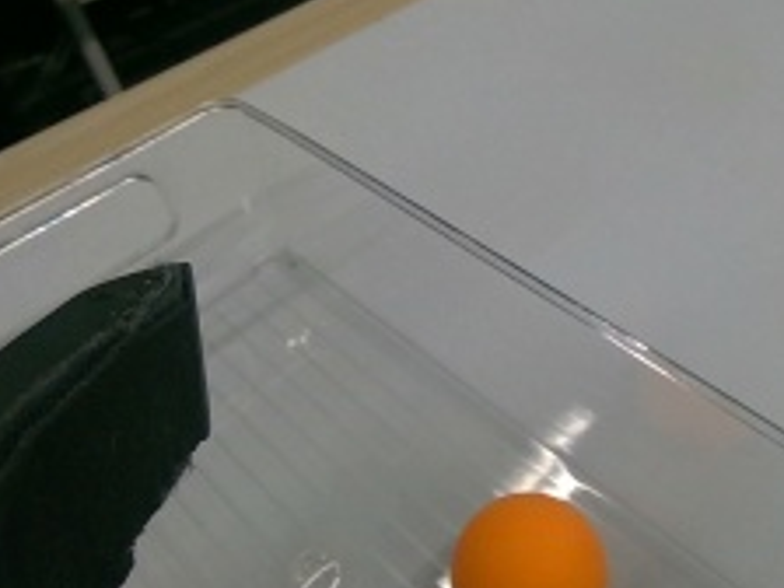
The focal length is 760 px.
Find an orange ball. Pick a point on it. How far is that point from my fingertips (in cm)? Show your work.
Where the fingertips would meet: pixel (572, 292), depth ≈ 11.4 cm
Orange ball: pixel (530, 575), depth ≈ 18.3 cm
Forward = object depth − fingertip depth = 18.3 − 11.4 = 6.9 cm
Right of the fingertips ≈ -0.4 cm
Down from the fingertips ≈ 7.3 cm
Straight-line distance = √(forward² + right² + down²) = √(6.9² + (-0.4)² + 7.3²) = 10.1 cm
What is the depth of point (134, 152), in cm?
26.1
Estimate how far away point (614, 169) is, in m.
0.354
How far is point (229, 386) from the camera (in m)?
0.278
